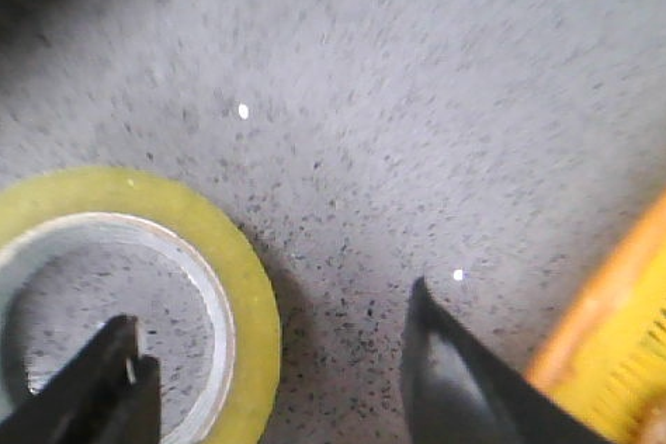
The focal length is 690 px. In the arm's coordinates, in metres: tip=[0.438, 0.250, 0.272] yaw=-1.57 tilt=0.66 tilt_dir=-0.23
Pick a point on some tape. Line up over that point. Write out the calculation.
Tape: at (129, 198)
Going straight down, the gripper lands at: (222, 368)
Offset right in the image ≈ -0.030 m
Offset up in the image ≈ 0.051 m
Image right, in the arm's axes = (cos(yaw), sin(yaw)) = (cos(-1.57), sin(-1.57)) = (0.001, -1.000)
Image up, in the arm's axes = (-sin(yaw), cos(yaw)) = (1.000, 0.001)
Move = offset right × image right + offset up × image up = -0.030 × (0.001, -1.000) + 0.051 × (1.000, 0.001) = (0.051, 0.030) m
Goal = tip + move = (0.438, 0.250) + (0.051, 0.030) = (0.489, 0.280) m
Distance to move = √(0.051² + 0.030²) = 0.059 m
Lined up before the move (within 0.02 m)? 0.059 ≥ 0.02, so no
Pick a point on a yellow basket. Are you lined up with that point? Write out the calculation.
Yellow basket: at (635, 342)
Going straight down, the gripper lands at: (222, 368)
Offset right in the image ≈ 0.162 m
Offset up in the image ≈ 0.008 m
Image right, in the arm's axes = (cos(yaw), sin(yaw)) = (cos(-1.57), sin(-1.57)) = (0.001, -1.000)
Image up, in the arm's axes = (-sin(yaw), cos(yaw)) = (1.000, 0.001)
Move = offset right × image right + offset up × image up = 0.162 × (0.001, -1.000) + 0.008 × (1.000, 0.001) = (0.008, -0.162) m
Goal = tip + move = (0.438, 0.250) + (0.008, -0.162) = (0.446, 0.088) m
Distance to move = √(0.008² + (-0.162)²) = 0.162 m
Lined up (within 0.02 m)? 0.162 ≥ 0.02, so no
